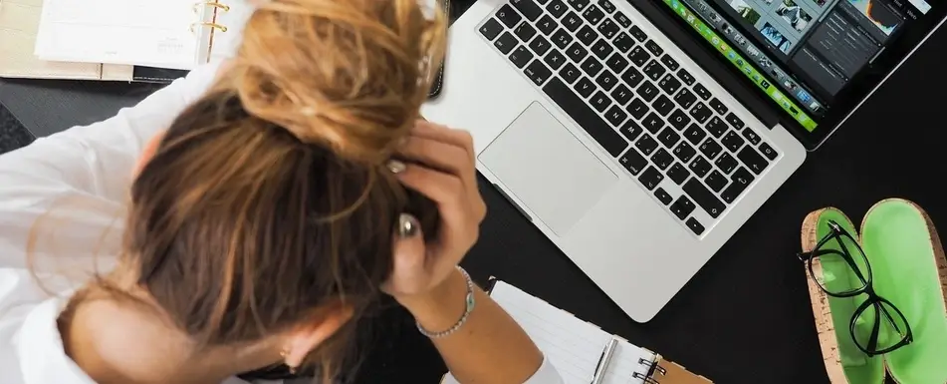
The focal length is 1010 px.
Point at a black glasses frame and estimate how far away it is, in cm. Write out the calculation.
Position in the image: (862, 289)
Edge pixels: (824, 237), (895, 349)
Size in the image = √((895 − 824)² + (349 − 237)²) = 133 px
Actual size ≈ 11.9 cm
Distance from the camera = focal length × actual size / size in the image = 1010 × 11.9 / 133 = 90.4 cm
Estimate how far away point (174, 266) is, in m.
0.617
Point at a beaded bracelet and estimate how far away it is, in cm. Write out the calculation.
Position in the image: (462, 318)
Edge pixels: (435, 338), (473, 284)
Size in the image = √((473 − 435)² + (338 − 284)²) = 66 px
Actual size ≈ 5.3 cm
Distance from the camera = focal length × actual size / size in the image = 1010 × 5.3 / 66 = 81.1 cm
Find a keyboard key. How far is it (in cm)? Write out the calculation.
Position in the image: (586, 117)
Edge pixels: (549, 83), (623, 151)
Size in the image = √((623 − 549)² + (151 − 83)²) = 100 px
Actual size ≈ 9.6 cm
Distance from the camera = focal length × actual size / size in the image = 1010 × 9.6 / 100 = 97.0 cm
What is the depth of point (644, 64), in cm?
96.5
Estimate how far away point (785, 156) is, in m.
0.948
